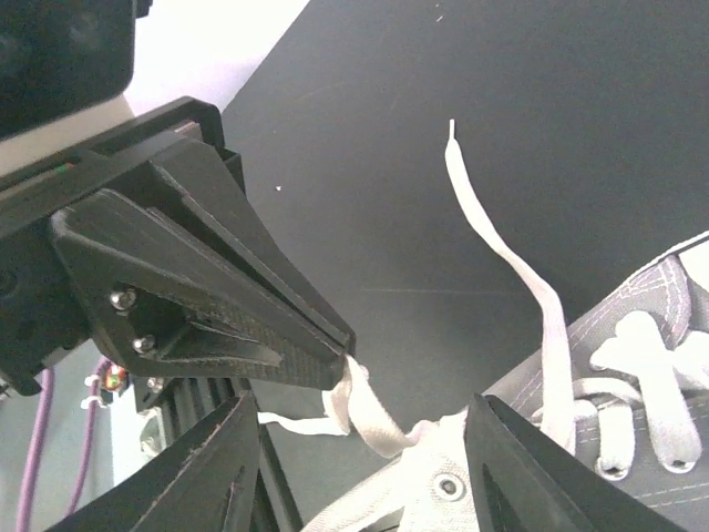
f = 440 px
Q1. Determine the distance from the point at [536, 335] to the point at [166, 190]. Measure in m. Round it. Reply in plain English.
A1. The 3D distance between the point at [536, 335] and the point at [166, 190] comes to 0.17 m.

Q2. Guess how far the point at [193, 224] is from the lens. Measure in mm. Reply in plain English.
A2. From the lens, the point at [193, 224] is about 123 mm away.

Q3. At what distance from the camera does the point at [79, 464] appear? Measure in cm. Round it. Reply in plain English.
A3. The point at [79, 464] lies at roughly 42 cm from the camera.

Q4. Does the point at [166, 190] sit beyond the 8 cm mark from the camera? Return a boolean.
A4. true

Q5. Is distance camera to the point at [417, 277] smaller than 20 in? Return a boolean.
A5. true

